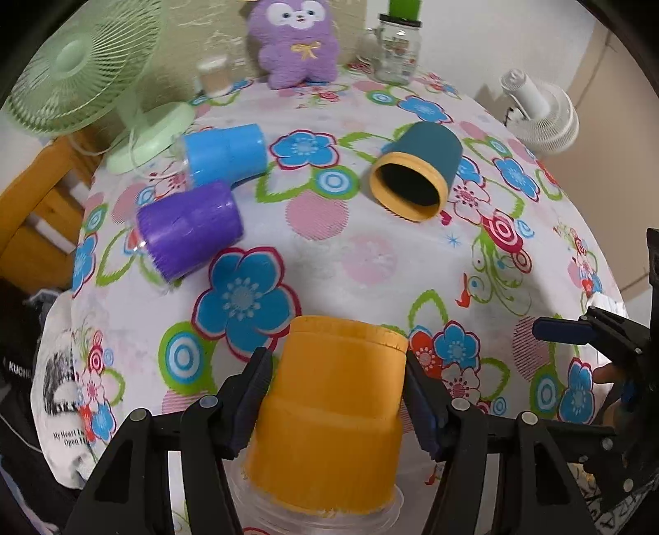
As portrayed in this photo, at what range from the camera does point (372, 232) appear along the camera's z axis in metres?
0.207

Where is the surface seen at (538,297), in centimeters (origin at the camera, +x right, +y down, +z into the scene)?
(20.4, 1.1, 18.9)

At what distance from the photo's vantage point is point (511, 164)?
0.265 m

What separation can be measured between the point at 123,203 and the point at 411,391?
351 mm

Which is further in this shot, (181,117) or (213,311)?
(181,117)

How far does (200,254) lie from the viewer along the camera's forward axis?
0.529 feet

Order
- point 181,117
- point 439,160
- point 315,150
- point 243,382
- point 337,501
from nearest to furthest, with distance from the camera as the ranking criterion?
point 337,501
point 243,382
point 439,160
point 315,150
point 181,117

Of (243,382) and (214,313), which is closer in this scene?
(243,382)

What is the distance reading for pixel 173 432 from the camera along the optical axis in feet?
0.203

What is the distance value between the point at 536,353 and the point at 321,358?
0.693ft

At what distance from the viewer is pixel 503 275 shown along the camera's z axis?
0.197 meters

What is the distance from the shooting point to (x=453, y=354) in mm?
170

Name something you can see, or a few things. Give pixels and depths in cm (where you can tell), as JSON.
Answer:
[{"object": "teal cup", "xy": [416, 171]}, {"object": "orange cup", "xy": [330, 416], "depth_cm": 7.4}, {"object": "purple plush toy", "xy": [299, 41]}, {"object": "purple cup", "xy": [192, 229], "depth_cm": 14.7}, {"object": "glass jar", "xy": [398, 52]}, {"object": "blue cup", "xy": [225, 154], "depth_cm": 17.7}]

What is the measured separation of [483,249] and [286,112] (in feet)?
0.967

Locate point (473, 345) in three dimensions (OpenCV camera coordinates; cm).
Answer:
(11.1, 4.6, 17.3)

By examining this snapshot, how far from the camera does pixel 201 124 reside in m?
0.278

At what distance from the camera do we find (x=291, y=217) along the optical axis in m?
0.210
